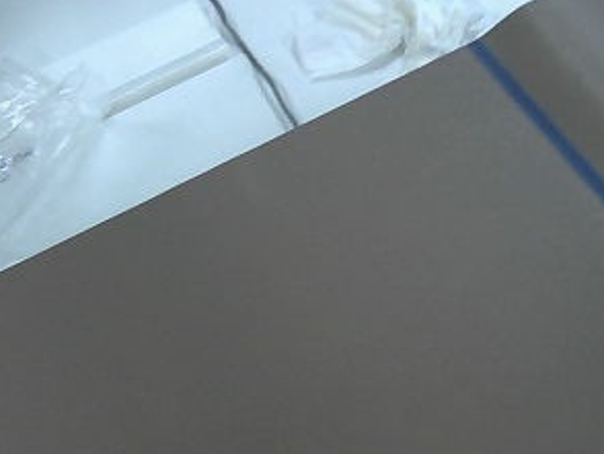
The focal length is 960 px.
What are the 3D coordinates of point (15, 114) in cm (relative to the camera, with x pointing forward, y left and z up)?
(76.2, 22.1, 8.8)

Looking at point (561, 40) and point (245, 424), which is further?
point (561, 40)

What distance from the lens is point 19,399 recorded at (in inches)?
21.74

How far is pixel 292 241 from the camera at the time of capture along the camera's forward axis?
57.1cm

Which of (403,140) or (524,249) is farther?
(403,140)

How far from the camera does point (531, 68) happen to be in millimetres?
604

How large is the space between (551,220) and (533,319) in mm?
64

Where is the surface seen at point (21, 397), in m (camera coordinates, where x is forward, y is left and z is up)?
(0.553, 0.158, -0.097)

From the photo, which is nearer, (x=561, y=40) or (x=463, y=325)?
(x=463, y=325)

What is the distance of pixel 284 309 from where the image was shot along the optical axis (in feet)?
1.80

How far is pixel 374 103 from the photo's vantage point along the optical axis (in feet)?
2.01

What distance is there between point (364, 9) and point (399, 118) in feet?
0.68

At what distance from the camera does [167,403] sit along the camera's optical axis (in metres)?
0.53

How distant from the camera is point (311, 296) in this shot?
1.806 feet

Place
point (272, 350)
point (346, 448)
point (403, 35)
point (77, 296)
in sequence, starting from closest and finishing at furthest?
point (346, 448) < point (272, 350) < point (77, 296) < point (403, 35)

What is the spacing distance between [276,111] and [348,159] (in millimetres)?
161

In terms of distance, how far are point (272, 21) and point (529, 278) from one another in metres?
0.36

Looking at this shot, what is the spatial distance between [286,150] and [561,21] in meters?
0.20

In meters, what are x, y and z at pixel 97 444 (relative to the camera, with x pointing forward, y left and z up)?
(0.530, 0.111, -0.119)

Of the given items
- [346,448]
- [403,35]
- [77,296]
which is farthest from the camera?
[403,35]

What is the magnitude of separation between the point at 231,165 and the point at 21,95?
0.25 metres

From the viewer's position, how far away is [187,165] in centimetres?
72.5

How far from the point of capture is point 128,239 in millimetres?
593
